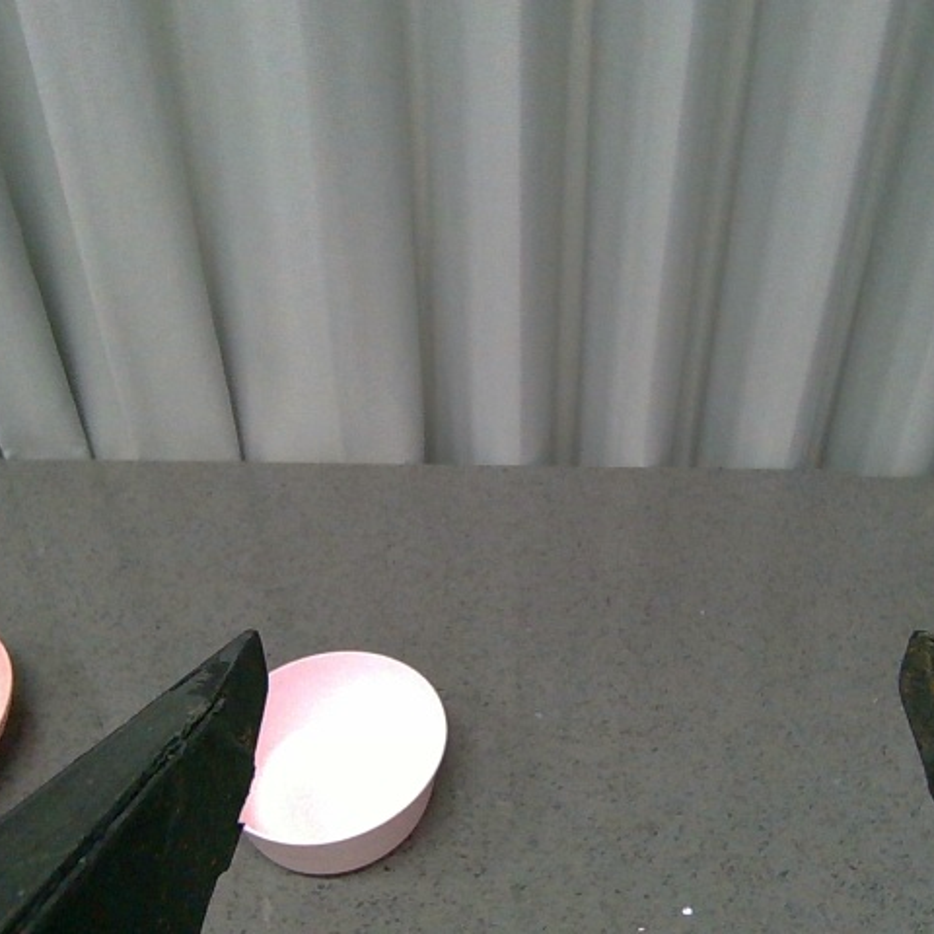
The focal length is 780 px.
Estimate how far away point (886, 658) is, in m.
0.51
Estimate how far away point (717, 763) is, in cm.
43.6
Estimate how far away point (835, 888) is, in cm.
37.3
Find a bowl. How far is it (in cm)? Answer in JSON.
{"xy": [355, 724], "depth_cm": 45.7}
